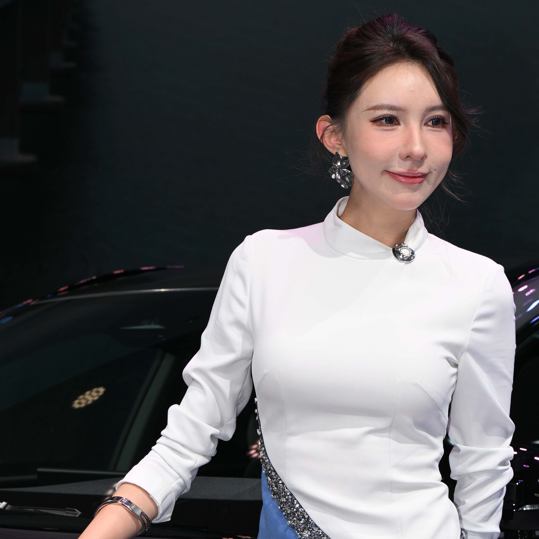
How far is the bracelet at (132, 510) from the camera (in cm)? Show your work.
Edge pixels: (98, 505), (150, 528)
Actual size ≈ 7.0 cm
Size in pixels = √((150 - 98)² + (528 - 505)²) = 57 px
Focal length ≈ 2430 px
Depth = focal length × actual size / size in pixels = 2430 × 7.0 / 57 = 298.4 cm
